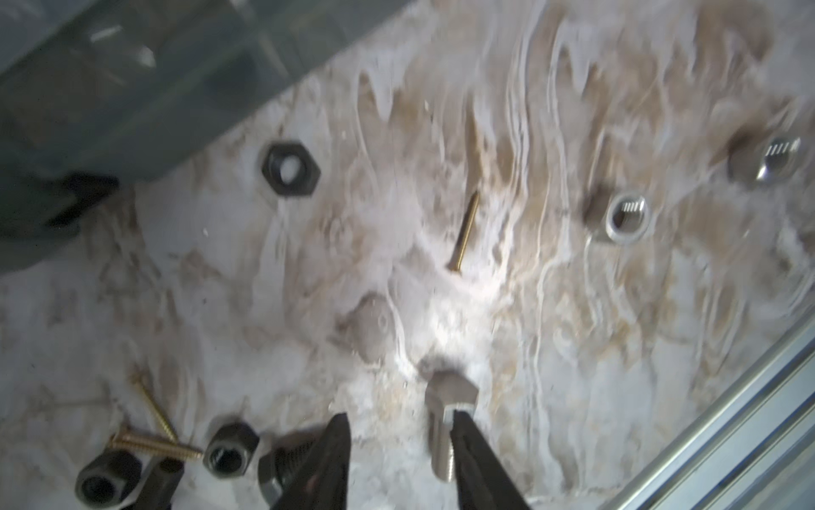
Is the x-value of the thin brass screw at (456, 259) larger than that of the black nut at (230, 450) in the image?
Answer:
Yes.
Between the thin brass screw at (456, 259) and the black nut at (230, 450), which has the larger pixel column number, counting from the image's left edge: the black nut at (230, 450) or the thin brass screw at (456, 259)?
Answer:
The thin brass screw.
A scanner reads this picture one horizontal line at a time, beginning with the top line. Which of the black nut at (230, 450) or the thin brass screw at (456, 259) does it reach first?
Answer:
The thin brass screw.
